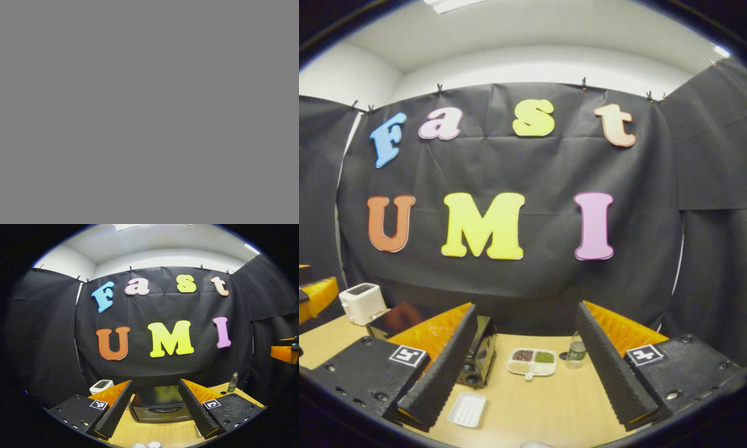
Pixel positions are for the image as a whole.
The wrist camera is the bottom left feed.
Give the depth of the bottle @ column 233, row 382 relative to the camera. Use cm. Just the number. 37.7
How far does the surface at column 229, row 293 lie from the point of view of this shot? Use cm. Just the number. 71.7
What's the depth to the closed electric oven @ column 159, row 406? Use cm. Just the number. 31.0
